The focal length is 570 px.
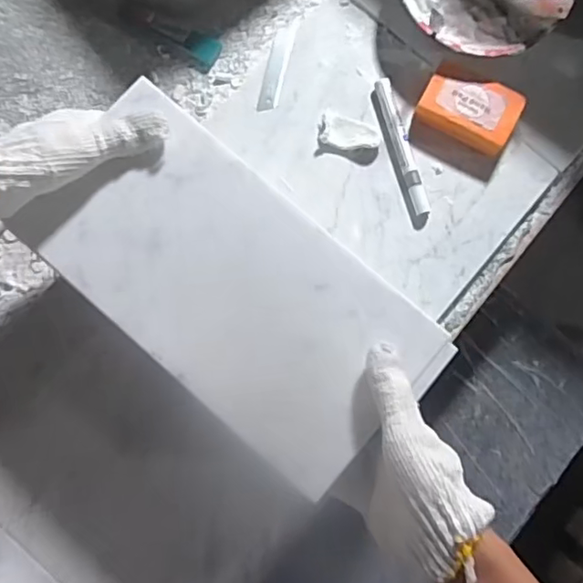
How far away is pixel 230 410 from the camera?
1.286ft

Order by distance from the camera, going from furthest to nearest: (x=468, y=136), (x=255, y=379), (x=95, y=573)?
(x=468, y=136)
(x=95, y=573)
(x=255, y=379)

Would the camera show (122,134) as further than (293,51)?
No

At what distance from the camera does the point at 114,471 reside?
20.62 inches

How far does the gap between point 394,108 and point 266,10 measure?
0.180 meters

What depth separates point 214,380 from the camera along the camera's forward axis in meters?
0.394

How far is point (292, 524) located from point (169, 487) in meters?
0.121

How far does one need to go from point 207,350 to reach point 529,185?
381 mm

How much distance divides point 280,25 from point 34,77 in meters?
0.265

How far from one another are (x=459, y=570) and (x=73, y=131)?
37.2cm

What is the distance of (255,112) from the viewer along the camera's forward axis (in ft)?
1.905

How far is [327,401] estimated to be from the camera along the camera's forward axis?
39.5cm

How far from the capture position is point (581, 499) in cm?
127.0

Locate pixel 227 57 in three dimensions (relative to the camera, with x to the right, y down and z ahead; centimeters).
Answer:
(-6.7, -24.7, 59.6)

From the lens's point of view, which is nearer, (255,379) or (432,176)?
(255,379)

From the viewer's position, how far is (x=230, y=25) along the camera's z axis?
60.4cm

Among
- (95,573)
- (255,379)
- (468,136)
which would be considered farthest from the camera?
(468,136)

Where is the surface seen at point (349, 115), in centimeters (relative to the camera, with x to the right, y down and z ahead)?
(5.9, -17.9, 57.4)

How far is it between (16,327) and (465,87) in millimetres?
496

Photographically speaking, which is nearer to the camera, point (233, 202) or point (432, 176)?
point (233, 202)

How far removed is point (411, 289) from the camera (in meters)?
0.550

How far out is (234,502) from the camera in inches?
20.64

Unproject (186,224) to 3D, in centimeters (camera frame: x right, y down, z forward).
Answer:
(-7.6, -4.8, 41.1)
